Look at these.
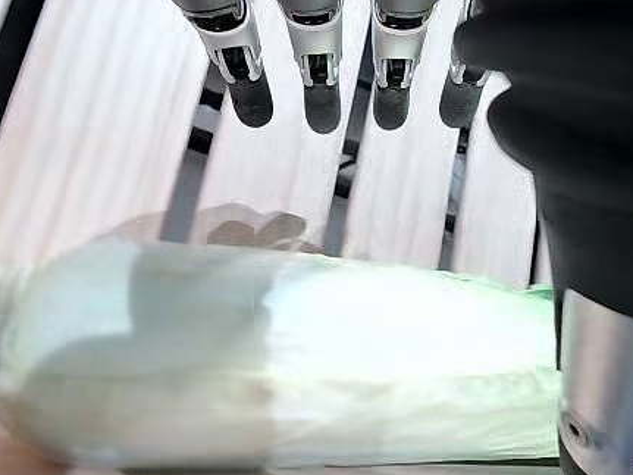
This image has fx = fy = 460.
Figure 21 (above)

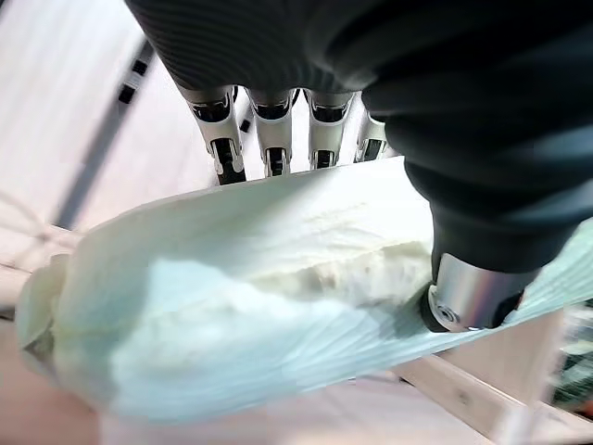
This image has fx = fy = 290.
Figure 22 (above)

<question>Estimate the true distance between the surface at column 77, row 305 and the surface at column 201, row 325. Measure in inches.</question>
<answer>1.6 inches or so.</answer>
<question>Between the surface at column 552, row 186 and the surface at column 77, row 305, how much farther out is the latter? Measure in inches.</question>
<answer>Approximately 1.8 inches.</answer>
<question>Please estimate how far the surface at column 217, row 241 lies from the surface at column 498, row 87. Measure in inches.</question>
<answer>About 3.2 inches.</answer>
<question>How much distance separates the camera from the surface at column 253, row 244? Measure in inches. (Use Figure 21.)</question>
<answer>It's about 9.0 inches away.</answer>
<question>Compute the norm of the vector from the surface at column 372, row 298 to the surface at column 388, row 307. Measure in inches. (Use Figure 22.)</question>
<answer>It's about 0.3 inches.</answer>
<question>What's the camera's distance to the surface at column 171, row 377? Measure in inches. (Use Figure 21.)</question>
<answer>4.7 inches from the camera.</answer>
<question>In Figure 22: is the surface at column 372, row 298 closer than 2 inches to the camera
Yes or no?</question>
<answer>No</answer>
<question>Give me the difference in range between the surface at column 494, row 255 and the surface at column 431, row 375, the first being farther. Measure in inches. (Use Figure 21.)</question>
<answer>5.3 inches behind.</answer>
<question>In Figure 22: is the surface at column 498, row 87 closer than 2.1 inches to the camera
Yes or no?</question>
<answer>Yes</answer>
